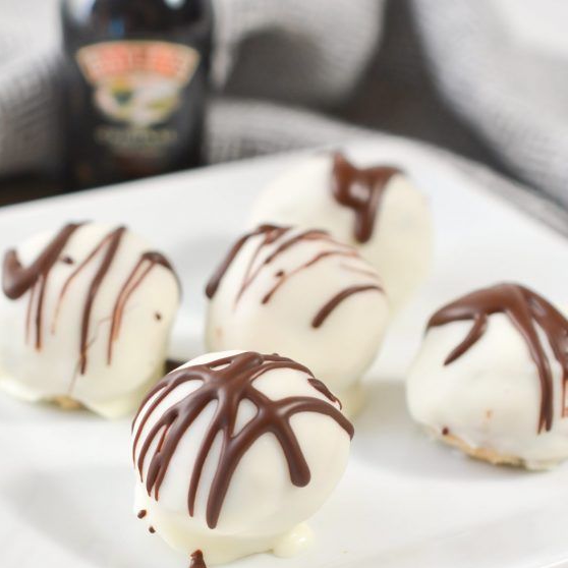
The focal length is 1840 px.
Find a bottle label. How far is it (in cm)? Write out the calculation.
Pixel: (137, 79)
Edge pixels: (88, 80), (192, 75)
Size in the image = √((192 − 88)² + (80 − 75)²) = 104 px
True size ≈ 2.6 cm
Distance from the camera = focal length × true size ÷ size in the image = 1840 × 2.6 ÷ 104 = 46.0 cm
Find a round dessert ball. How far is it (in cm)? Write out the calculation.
Pixel: (237, 455)
Edge pixels: (150, 524), (325, 386)
Size in the image = √((325 − 150)² + (524 − 386)²) = 223 px
True size ≈ 3.8 cm
Distance from the camera = focal length × true size ÷ size in the image = 1840 × 3.8 ÷ 223 = 31.4 cm
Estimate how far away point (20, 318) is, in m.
0.36
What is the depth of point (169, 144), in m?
0.46
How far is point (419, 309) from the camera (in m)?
0.41
